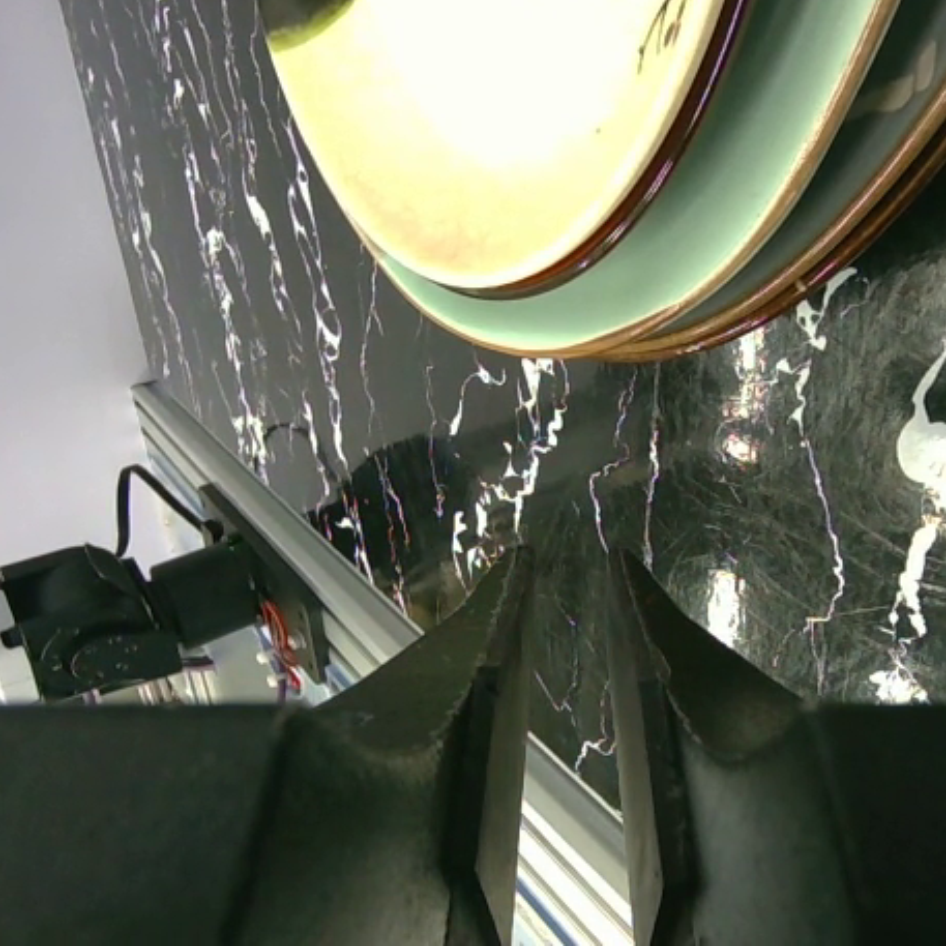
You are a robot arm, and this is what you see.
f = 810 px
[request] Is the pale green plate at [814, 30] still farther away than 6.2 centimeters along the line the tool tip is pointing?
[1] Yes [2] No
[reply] 2
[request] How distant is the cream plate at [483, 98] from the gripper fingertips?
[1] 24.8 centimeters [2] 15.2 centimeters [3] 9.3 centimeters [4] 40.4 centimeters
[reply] 3
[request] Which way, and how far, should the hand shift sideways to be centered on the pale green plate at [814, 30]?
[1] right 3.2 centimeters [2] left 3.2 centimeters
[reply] 1
